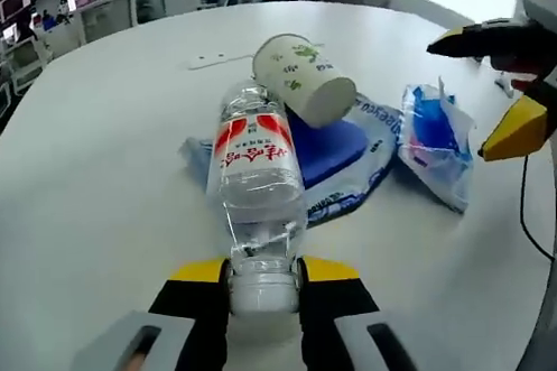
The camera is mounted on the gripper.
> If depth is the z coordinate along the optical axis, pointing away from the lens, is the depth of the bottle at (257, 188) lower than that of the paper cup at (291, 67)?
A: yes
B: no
A
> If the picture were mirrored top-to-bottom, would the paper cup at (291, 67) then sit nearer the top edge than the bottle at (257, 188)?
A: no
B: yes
A
